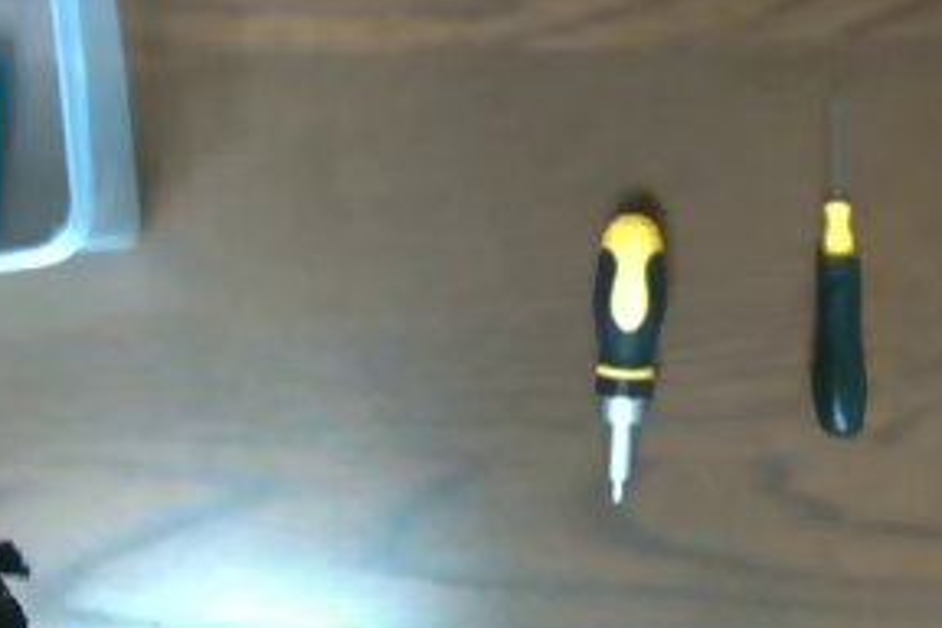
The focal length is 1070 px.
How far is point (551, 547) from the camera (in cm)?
45.5
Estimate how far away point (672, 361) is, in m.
0.462
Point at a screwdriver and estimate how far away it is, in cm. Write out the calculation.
Pixel: (636, 246)
Edge pixels: (611, 501), (638, 205)
Size in pixels = √((638 − 611)² + (501 − 205)²) = 297 px
True size ≈ 12.8 cm
Distance = focal length × true size ÷ size in pixels = 1070 × 12.8 ÷ 297 = 46.1 cm
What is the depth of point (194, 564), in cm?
44.8
